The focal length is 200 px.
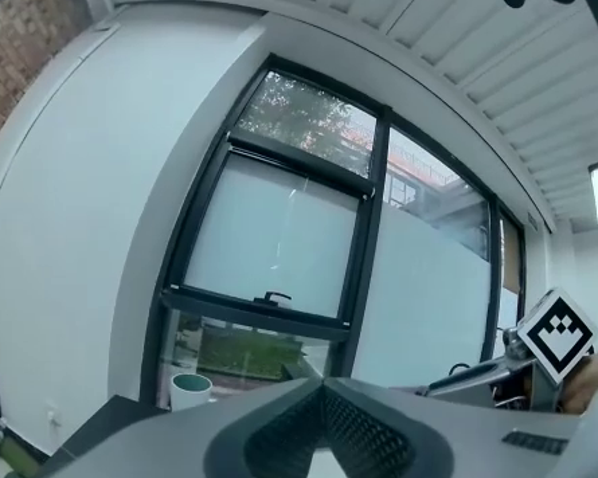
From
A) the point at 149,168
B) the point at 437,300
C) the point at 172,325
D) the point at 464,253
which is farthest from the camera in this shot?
the point at 464,253

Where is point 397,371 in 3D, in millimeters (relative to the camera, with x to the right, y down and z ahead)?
(788, 1067, 1301)

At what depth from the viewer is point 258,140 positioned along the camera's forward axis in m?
1.366

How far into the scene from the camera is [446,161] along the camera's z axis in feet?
7.312

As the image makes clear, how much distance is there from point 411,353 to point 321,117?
2.226 meters

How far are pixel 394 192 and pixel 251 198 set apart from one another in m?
1.274

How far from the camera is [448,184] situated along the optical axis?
2.158 metres

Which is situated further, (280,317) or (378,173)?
(378,173)

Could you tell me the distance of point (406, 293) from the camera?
151.3cm

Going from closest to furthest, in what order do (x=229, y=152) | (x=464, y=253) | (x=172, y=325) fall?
(x=172, y=325)
(x=229, y=152)
(x=464, y=253)

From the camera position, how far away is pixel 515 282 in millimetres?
2242

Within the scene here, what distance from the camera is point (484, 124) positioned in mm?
1782

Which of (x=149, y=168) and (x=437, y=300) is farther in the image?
(x=437, y=300)

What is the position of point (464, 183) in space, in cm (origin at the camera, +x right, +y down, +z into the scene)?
(227.3, -88.7, 232.4)

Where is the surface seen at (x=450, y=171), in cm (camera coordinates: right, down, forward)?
(196.8, -98.9, 226.0)

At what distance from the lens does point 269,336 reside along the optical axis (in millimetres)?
1127

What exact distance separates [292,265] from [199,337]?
2.289ft

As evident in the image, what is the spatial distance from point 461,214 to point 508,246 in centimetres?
149.8

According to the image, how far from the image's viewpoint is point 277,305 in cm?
113.1

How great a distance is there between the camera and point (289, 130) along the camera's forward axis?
1579 millimetres

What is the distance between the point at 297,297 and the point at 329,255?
358 millimetres

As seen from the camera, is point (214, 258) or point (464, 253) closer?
point (214, 258)

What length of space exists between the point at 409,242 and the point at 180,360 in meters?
1.939
